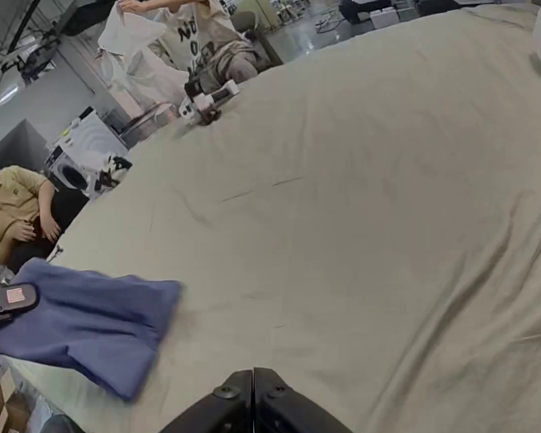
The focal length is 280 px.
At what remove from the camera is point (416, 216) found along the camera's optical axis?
0.818 feet

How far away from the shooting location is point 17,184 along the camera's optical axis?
117.9cm

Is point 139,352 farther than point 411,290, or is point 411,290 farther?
point 139,352

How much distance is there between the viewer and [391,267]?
0.23m

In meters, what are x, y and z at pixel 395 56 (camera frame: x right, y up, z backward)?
(0.288, 0.375, -0.548)

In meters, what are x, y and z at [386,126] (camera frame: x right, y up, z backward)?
(0.166, 0.132, -0.373)

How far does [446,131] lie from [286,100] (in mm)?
403

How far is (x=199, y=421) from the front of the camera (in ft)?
0.20

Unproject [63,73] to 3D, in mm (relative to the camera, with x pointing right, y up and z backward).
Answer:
(-5490, 4124, -5693)

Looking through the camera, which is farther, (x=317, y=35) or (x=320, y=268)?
(x=317, y=35)

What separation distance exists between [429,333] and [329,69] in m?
0.67

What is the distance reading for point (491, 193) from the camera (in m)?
0.22

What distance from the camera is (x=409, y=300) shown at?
19.9 cm

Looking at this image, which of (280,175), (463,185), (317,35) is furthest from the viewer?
(317,35)

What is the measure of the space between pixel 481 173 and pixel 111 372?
455 mm

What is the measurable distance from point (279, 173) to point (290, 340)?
0.26m

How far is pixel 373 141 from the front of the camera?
0.36 meters

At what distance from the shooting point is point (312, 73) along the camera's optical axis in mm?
699

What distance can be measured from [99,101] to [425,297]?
847.6 cm

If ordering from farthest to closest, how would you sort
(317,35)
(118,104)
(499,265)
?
(118,104) > (317,35) > (499,265)

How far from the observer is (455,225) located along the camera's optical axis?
221 mm

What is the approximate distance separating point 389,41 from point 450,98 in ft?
1.41
